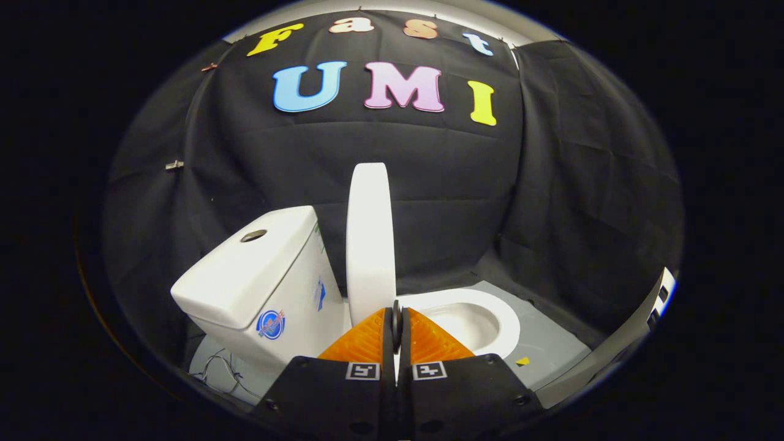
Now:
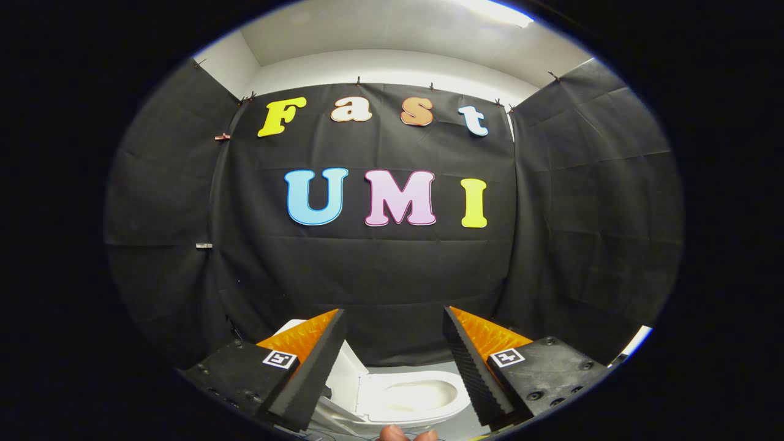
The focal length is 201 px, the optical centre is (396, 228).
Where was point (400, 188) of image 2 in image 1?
[405, 77]
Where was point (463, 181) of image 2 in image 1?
[470, 82]
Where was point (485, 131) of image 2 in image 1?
[490, 53]
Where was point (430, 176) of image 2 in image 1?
[436, 72]
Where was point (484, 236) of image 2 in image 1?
[494, 134]
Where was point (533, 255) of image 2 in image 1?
[543, 166]
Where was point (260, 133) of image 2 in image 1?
[249, 53]
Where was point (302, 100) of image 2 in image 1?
[299, 25]
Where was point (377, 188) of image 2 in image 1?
[379, 76]
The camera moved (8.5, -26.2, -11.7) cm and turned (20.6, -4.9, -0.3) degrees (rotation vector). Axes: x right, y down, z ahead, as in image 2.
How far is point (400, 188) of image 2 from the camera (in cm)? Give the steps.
Same point in image 1: (405, 77)
Lens distortion: too large to triangulate
Estimated depth: about 99.5 cm
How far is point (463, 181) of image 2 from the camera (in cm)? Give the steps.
Same point in image 1: (470, 82)
Lens distortion: too large to triangulate
Estimated depth: about 105.5 cm
